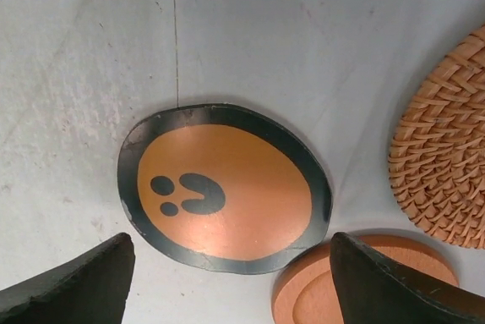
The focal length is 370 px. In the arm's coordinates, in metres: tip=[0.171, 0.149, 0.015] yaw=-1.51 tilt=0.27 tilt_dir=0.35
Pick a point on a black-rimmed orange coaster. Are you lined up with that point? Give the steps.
Black-rimmed orange coaster: pixel (225, 190)
Spot straight below the gripper: (232, 222)
Offset right in the image ≈ -0.003 m
Offset up in the image ≈ 0.017 m
Image right, in the arm's axes = (cos(yaw), sin(yaw)) = (cos(-1.51), sin(-1.51)) = (0.061, -0.998)
Image up, in the arm's axes = (-sin(yaw), cos(yaw)) = (0.998, 0.061)
Move = offset right × image right + offset up × image up = -0.003 × (0.061, -0.998) + 0.017 × (0.998, 0.061) = (0.017, 0.004) m
Goal = tip + move = (0.171, 0.149) + (0.017, 0.004) = (0.188, 0.153) m
Distance to move = √(0.017² + 0.004²) = 0.017 m
Lined up (within 0.02 m)? 0.017 < 0.02, so yes
